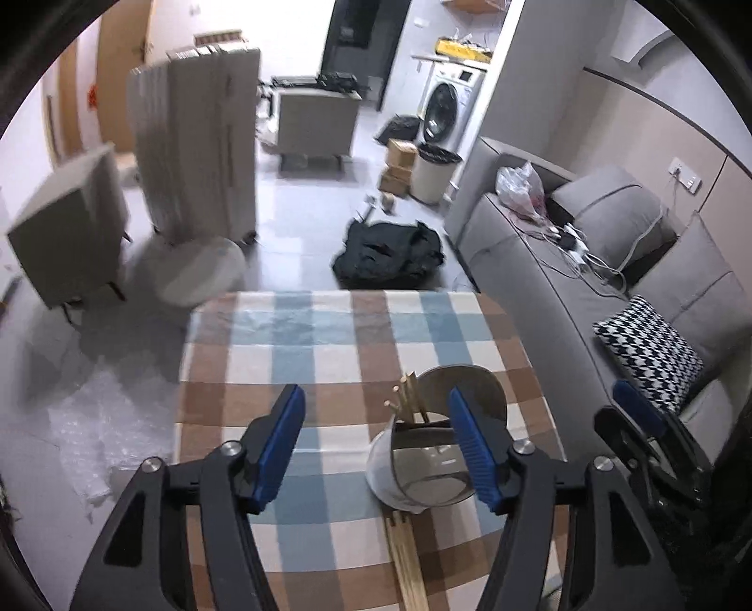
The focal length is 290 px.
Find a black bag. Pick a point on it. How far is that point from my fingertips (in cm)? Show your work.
Where the fingertips would meet: pixel (375, 396), depth ~ 13.1 cm
Black bag: pixel (385, 255), depth ~ 100.9 cm
Ahead = object depth - fingertip depth = 100.9 - 13.1 = 87.8 cm
Right of the fingertips ~ 3.3 cm
Down from the fingertips ~ -26.6 cm
Straight-line distance = sqrt(ahead**2 + right**2 + down**2) = sqrt(87.8**2 + 3.3**2 + (-26.6)**2) = 91.8 cm
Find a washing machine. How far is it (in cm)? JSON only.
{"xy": [452, 88], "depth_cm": 132.0}
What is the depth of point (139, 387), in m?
0.595
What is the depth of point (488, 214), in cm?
94.6
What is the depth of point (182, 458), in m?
0.277
